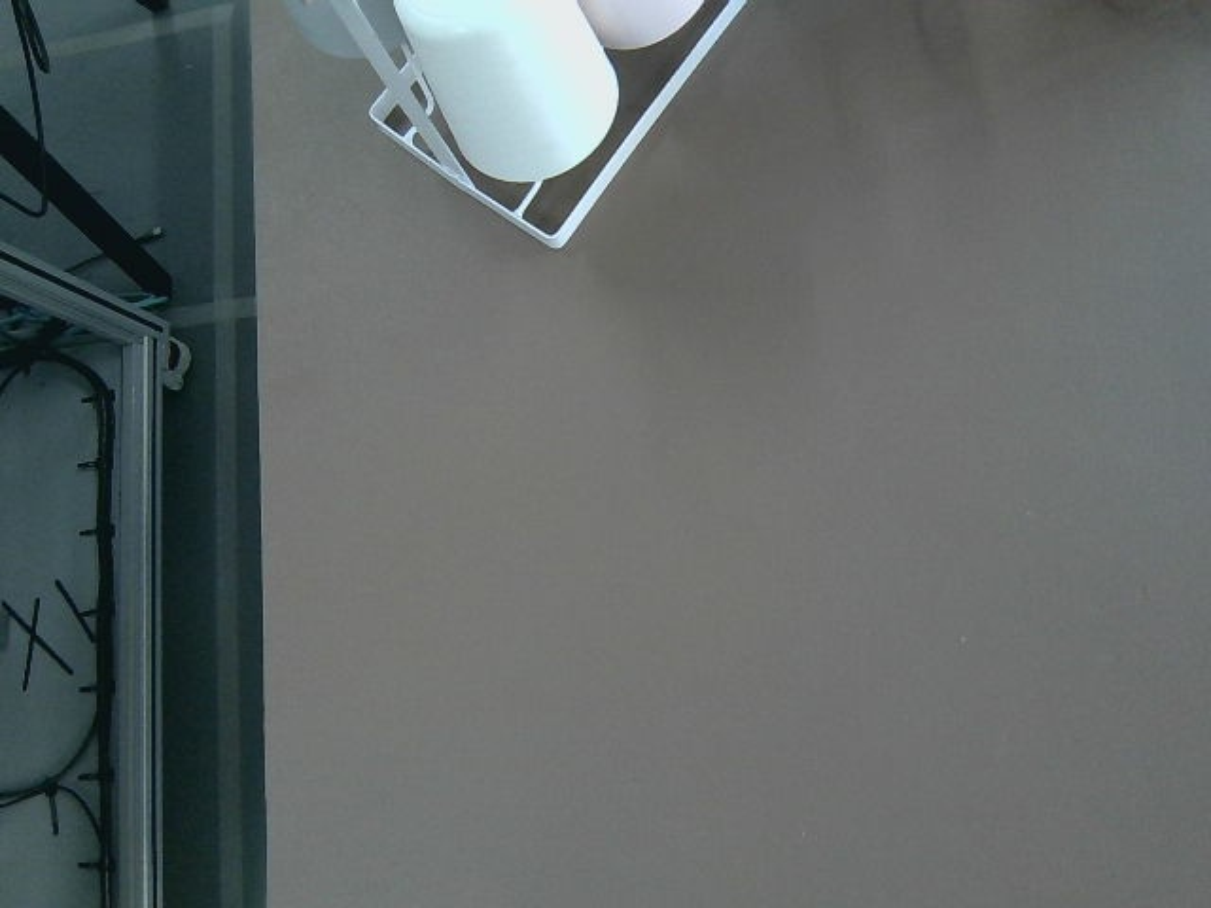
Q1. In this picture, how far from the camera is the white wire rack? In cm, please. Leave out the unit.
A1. 45.8

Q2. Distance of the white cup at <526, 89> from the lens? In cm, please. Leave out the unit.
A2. 34.8

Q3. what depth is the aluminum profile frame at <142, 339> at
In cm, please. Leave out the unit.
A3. 139.1

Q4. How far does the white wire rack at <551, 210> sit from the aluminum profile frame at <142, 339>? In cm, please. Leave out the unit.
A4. 117.1

